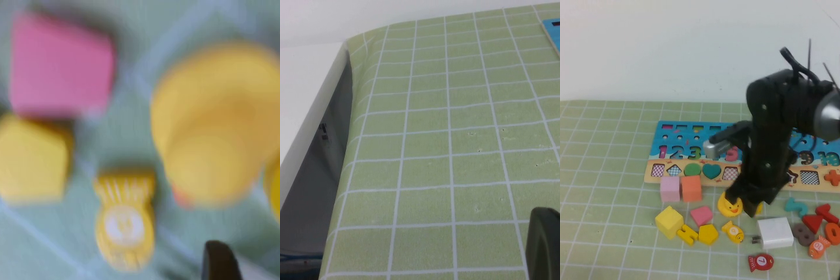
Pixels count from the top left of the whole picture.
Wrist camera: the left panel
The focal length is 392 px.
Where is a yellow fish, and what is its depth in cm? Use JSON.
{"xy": [125, 222], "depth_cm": 15.3}
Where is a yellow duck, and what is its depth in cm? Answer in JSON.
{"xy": [224, 124], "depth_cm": 11.6}
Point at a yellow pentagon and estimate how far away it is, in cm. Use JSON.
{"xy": [29, 157], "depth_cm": 14.7}
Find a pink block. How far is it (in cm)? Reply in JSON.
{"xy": [62, 65], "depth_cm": 13.2}
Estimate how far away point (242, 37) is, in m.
0.136
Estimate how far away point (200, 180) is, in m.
0.116
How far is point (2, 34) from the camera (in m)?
0.143
